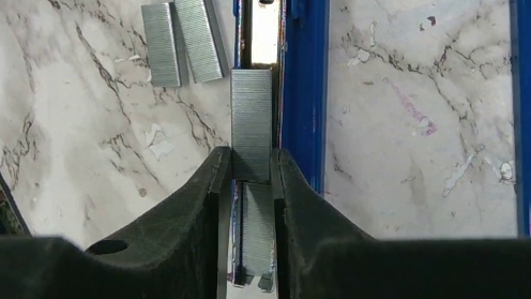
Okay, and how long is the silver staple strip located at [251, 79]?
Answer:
Estimated 1.4 inches.
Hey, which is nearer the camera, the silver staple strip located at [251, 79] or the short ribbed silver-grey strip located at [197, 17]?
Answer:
I'd say the silver staple strip.
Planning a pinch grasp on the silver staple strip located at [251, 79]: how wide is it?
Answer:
Probably around 0.5 inches.
